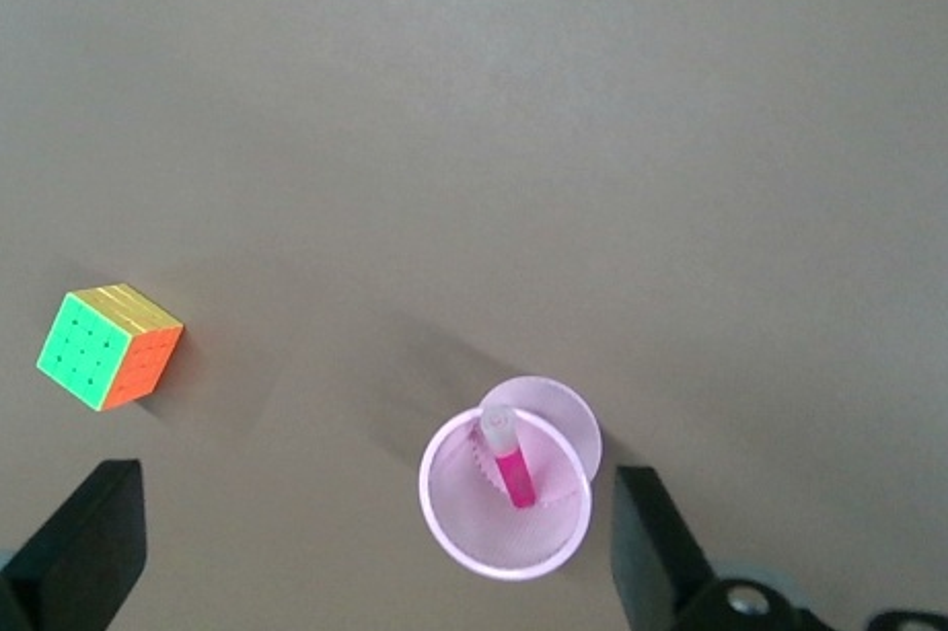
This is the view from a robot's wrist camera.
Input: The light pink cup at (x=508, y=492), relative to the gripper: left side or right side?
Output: right
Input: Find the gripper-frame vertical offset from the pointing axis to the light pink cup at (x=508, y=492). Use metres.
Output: down by 0.132 metres
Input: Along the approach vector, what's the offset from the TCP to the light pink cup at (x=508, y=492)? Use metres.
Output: about 0.301 metres
